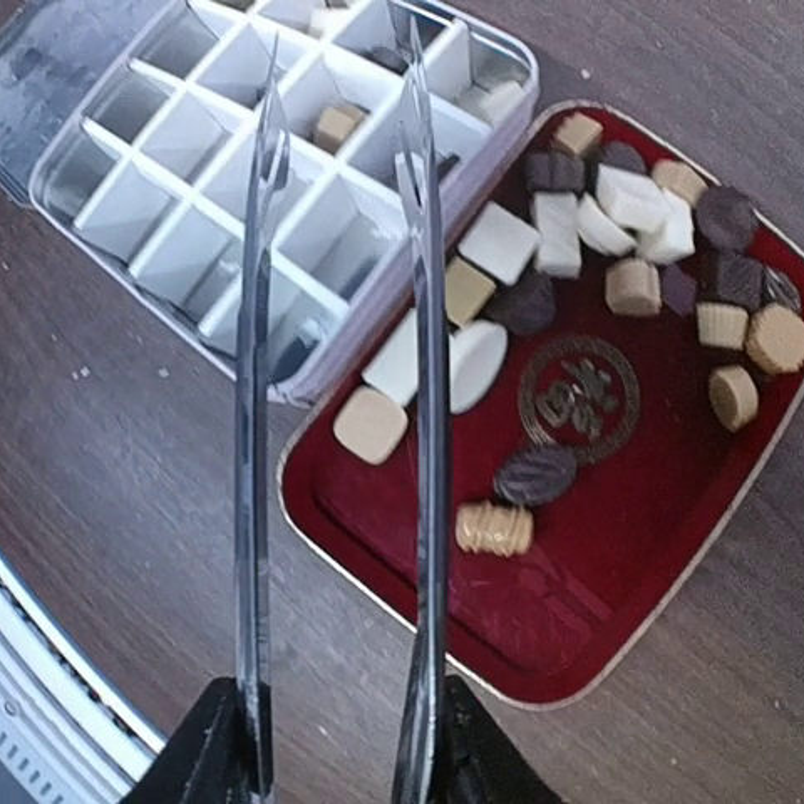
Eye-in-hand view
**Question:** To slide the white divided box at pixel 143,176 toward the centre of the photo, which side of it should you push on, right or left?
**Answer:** left

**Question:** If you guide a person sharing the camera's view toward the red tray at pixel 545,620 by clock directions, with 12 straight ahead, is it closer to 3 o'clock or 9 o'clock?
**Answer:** 3 o'clock

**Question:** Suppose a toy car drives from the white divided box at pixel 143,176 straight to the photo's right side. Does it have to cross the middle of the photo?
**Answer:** yes

